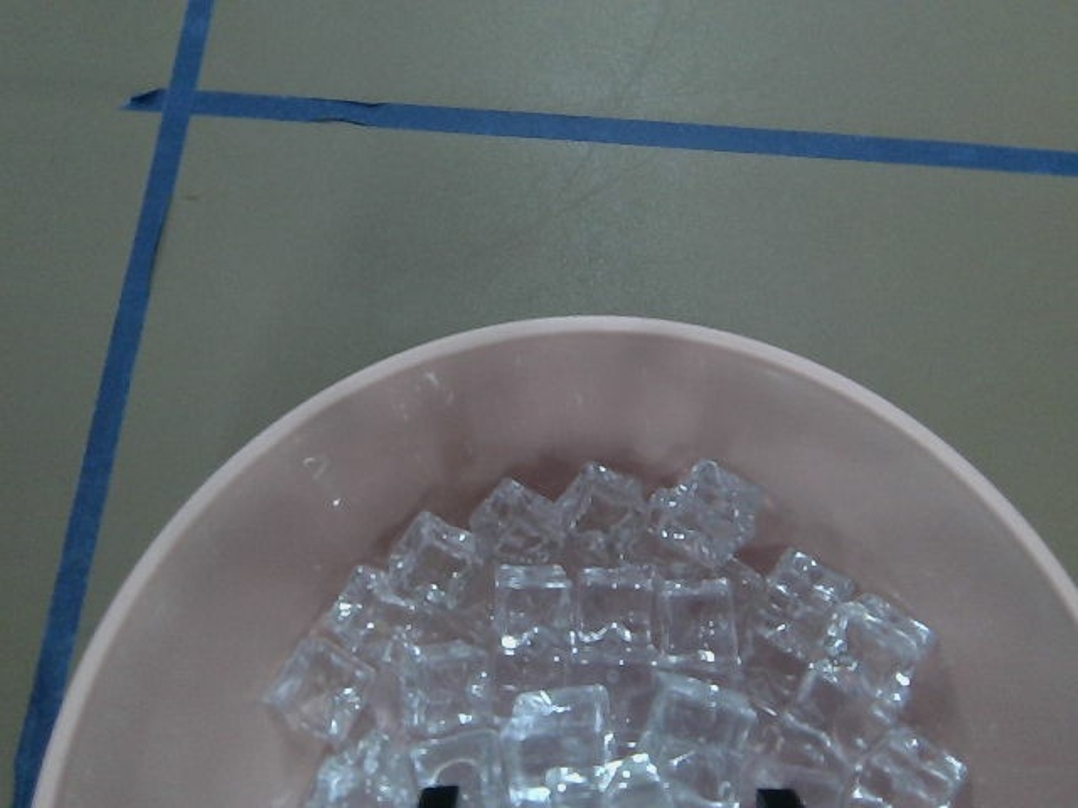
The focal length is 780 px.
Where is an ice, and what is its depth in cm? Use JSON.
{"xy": [320, 689], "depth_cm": 19.8}
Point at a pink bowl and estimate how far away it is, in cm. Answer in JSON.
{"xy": [165, 724], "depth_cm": 16.3}
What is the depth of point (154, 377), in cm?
25.4
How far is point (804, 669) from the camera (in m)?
0.199
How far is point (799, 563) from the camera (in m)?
0.203
